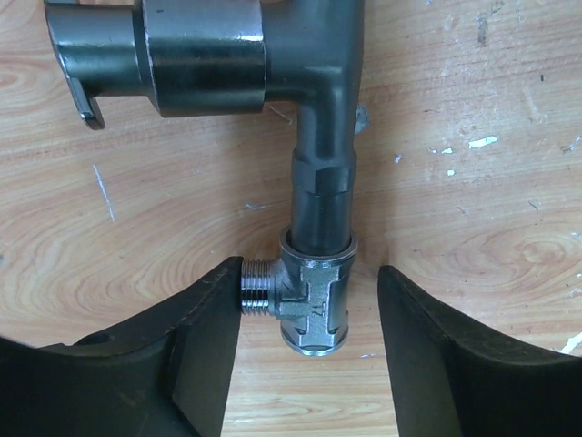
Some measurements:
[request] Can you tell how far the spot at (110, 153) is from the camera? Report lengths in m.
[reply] About 0.138 meters.
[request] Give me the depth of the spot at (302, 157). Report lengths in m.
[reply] The depth is 0.106 meters.
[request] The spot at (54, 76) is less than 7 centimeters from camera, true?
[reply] no
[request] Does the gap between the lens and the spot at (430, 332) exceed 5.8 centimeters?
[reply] yes
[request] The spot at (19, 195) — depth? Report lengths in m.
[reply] I'd say 0.152 meters.
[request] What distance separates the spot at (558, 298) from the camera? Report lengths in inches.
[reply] Estimated at 5.7 inches.
